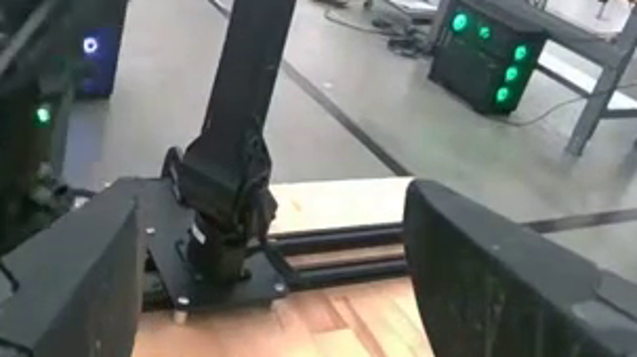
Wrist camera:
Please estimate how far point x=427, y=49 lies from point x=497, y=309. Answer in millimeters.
4403 millimeters

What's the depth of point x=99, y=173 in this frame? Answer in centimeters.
223.4 centimeters

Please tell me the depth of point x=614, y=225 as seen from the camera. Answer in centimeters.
304.1 centimeters

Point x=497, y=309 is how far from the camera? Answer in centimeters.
8.5 centimeters

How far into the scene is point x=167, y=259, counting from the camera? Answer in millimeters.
696 millimeters

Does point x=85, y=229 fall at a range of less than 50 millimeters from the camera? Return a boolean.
false

